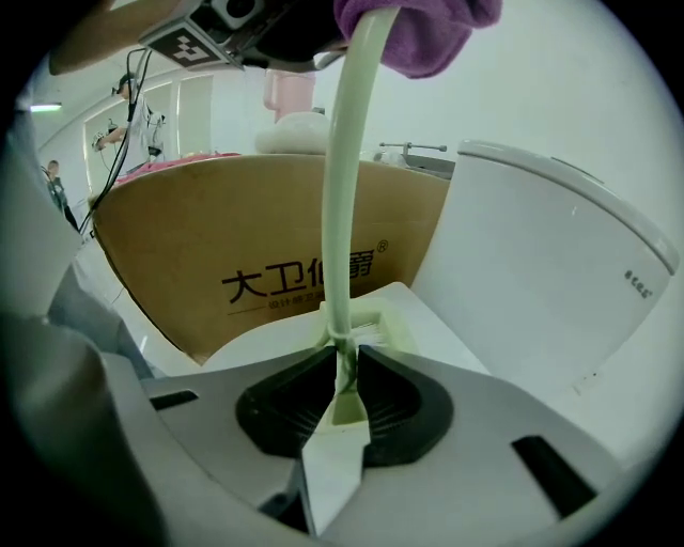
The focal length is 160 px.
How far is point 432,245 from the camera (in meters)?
0.305

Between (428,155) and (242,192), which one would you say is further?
(428,155)

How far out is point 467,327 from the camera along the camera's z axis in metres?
0.249

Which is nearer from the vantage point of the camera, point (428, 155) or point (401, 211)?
point (401, 211)

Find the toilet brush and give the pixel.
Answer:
(345, 213)

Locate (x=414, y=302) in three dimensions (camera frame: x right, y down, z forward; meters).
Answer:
(0.136, 0.068, 0.298)

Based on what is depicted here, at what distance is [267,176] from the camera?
22.0 centimetres

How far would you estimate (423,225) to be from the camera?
0.442m

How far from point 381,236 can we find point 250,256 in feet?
1.002

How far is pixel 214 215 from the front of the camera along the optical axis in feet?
0.701

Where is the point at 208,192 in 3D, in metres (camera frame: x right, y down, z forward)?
(-0.210, -0.117, 0.192)

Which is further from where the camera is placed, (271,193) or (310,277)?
(310,277)

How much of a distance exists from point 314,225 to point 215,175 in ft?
0.628

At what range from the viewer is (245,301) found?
1.074 ft

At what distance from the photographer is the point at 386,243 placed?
16.77 inches

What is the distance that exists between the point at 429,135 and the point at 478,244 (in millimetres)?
471

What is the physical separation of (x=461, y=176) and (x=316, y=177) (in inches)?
9.58

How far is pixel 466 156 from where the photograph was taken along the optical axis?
18.8 cm
